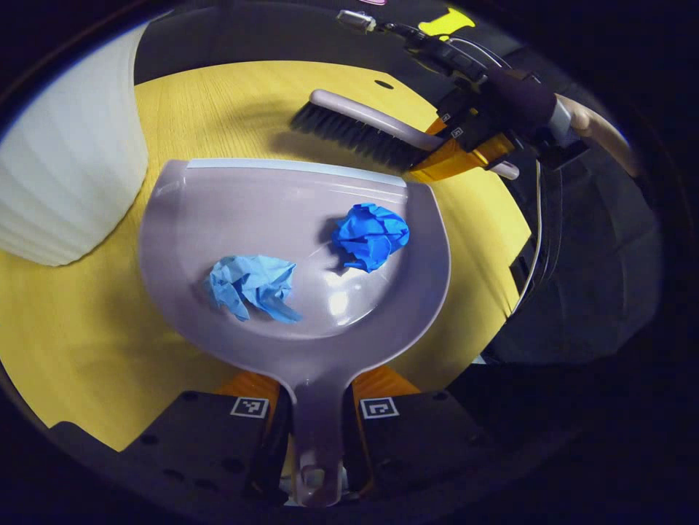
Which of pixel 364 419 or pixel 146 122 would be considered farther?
pixel 146 122

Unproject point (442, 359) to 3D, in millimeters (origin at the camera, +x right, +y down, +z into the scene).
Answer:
(100, 111, 210)

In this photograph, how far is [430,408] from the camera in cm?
6.7

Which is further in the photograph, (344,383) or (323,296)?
(323,296)

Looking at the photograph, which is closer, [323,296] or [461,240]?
[323,296]

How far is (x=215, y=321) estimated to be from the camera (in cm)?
11.5

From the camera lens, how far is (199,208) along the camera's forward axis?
0.129m

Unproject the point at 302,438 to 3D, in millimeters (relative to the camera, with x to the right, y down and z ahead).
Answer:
(-17, 93, 77)

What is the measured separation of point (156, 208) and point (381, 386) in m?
0.170

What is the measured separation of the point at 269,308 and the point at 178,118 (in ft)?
0.830

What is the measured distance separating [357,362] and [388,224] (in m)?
0.098

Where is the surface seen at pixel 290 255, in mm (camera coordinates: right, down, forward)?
(-39, -5, 150)

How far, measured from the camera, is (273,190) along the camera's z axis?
0.487ft

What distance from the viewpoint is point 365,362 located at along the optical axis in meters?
0.112

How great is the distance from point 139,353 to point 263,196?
160mm

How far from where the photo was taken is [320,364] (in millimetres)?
112

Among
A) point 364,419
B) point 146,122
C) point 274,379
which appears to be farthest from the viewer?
point 146,122

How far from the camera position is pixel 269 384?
90 millimetres

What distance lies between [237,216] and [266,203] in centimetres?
2.3

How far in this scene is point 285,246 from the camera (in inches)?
5.89

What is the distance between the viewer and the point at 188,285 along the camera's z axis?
0.119 metres

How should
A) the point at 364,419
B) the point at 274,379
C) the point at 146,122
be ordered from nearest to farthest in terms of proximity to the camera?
1. the point at 364,419
2. the point at 274,379
3. the point at 146,122

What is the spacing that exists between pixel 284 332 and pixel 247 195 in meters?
0.107
